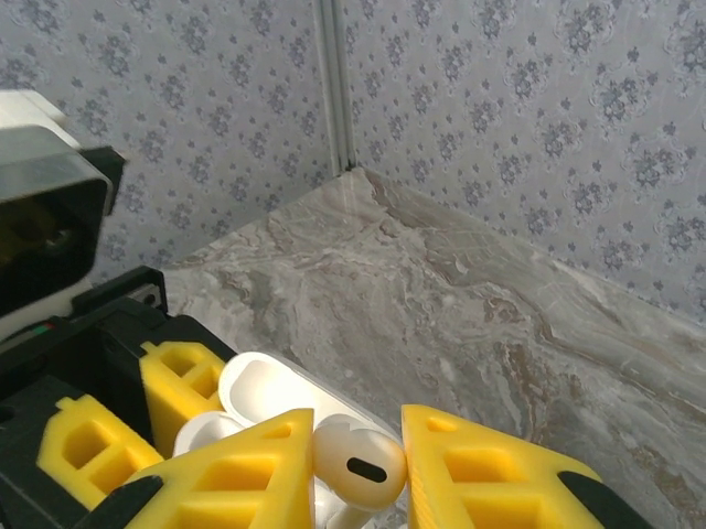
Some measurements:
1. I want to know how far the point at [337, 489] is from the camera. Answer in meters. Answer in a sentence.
In camera coordinates, the point at [337, 489] has a depth of 0.084 meters.
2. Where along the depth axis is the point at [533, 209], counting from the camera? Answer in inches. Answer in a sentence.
The camera sees the point at [533, 209] at a depth of 25.0 inches.
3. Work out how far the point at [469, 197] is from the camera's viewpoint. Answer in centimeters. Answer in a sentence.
Looking through the camera, the point at [469, 197] is about 72.2 centimeters away.
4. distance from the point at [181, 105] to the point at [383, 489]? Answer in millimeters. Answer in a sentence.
From the point at [181, 105] to the point at [383, 489] it is 696 millimeters.
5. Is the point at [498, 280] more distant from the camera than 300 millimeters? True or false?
true
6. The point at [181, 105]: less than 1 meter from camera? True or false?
true
